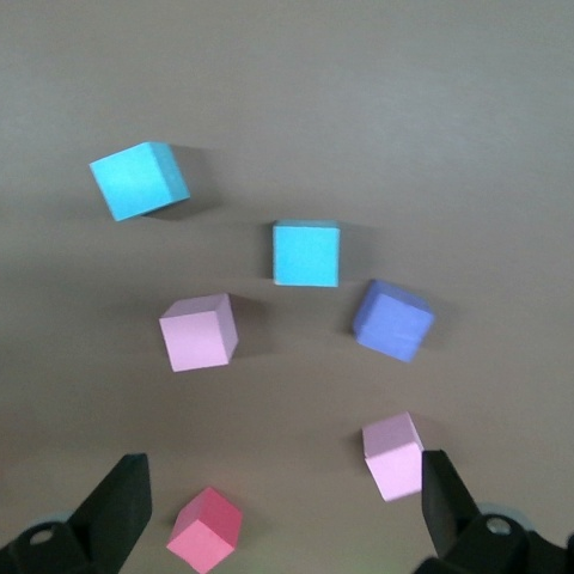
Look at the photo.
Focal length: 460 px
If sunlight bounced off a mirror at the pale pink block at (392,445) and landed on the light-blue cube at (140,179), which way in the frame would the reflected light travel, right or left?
Left
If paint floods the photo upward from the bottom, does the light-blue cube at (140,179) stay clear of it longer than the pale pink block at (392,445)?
Yes
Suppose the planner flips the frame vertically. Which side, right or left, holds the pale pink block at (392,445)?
Right
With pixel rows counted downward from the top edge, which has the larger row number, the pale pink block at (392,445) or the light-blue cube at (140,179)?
The pale pink block
